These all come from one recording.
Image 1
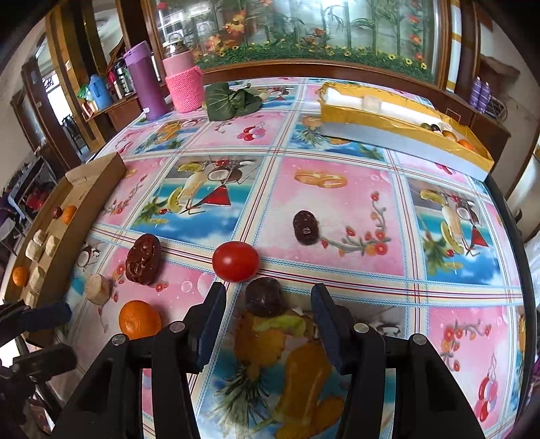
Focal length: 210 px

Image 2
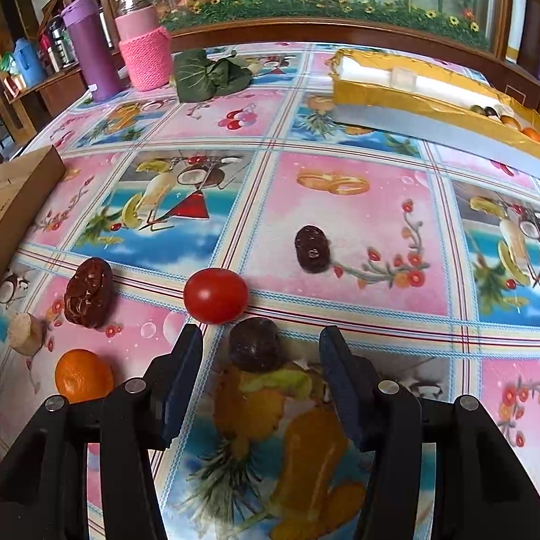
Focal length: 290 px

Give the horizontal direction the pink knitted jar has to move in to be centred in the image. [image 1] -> right
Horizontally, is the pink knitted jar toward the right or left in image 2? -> left
